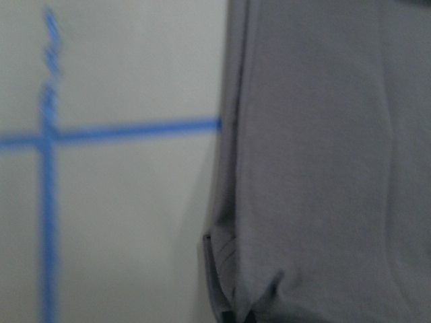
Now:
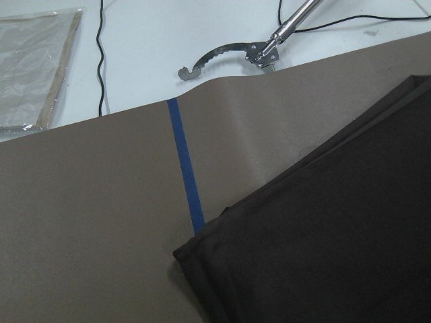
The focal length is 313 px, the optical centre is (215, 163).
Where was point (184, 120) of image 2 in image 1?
out of view
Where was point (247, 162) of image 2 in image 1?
out of view
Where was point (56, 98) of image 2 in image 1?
out of view
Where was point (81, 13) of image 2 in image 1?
out of view
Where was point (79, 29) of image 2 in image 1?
out of view
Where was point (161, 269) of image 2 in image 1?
out of view
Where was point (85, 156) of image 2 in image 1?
out of view
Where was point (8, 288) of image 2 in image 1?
out of view
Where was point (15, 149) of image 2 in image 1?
out of view
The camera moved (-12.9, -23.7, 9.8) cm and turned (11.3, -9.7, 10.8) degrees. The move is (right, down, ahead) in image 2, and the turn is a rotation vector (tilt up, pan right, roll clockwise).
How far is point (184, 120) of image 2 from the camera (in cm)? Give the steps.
Match in image 1: out of view, so can't triangulate
Estimated depth ≈ 30.4 cm
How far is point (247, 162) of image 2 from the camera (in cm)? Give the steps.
Match in image 1: out of view, so can't triangulate
Estimated depth ≈ 27.4 cm
